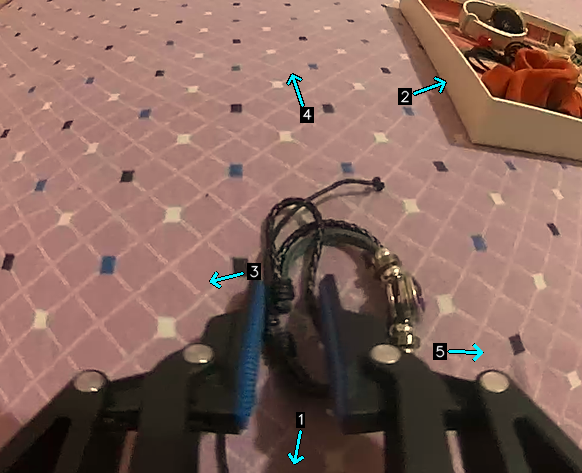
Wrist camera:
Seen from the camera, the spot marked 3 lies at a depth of thirteen centimetres.
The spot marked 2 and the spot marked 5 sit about twenty centimetres from each other.
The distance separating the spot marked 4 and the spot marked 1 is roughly twenty-two centimetres.
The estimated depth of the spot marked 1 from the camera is ten centimetres.
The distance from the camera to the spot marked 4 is twenty-two centimetres.
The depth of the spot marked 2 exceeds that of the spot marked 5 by eleven centimetres.
